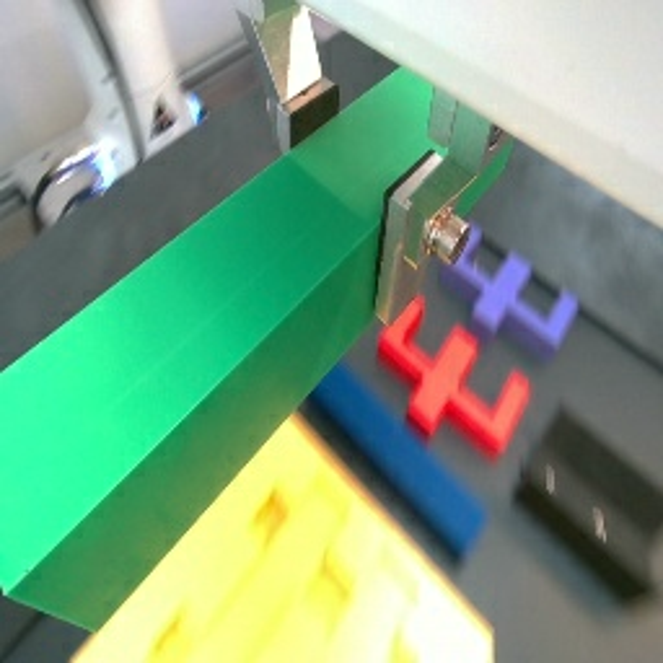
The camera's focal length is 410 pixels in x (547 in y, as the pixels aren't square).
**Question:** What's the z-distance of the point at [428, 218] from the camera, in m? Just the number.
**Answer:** 0.117

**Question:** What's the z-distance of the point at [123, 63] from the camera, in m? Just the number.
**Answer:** 0.471

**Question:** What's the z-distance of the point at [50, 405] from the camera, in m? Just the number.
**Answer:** 0.100

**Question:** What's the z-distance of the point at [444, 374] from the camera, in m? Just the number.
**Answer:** 0.443

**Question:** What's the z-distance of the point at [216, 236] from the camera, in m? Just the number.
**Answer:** 0.127

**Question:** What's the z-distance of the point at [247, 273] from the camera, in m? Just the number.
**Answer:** 0.120

